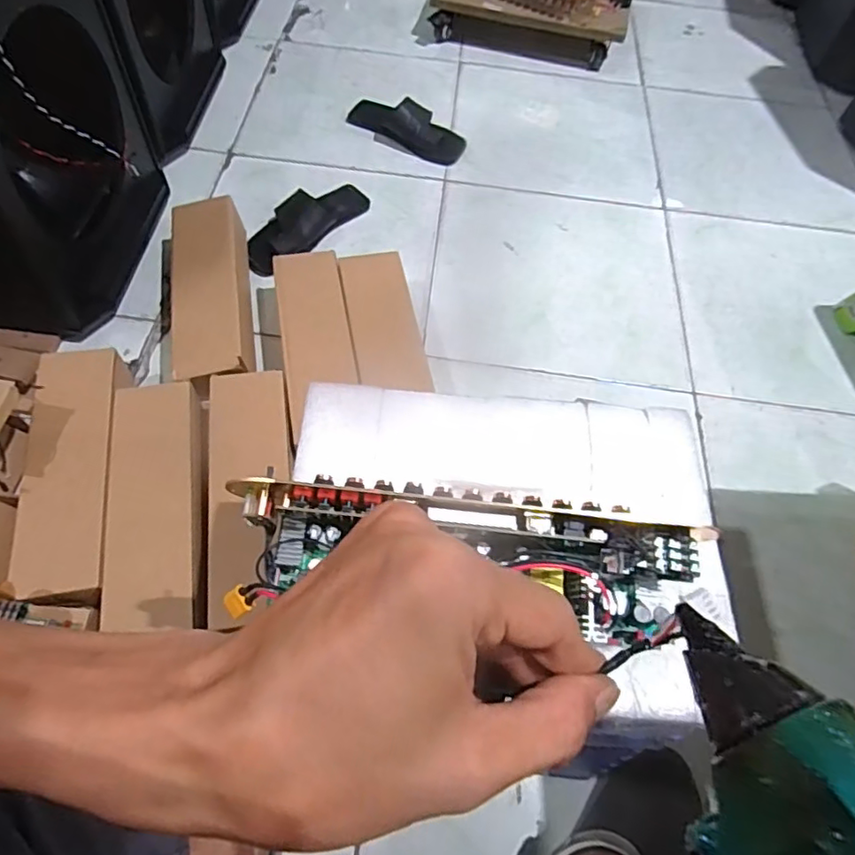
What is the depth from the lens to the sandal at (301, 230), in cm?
95.0
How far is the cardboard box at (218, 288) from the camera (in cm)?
82.1
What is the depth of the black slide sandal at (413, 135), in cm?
108.3
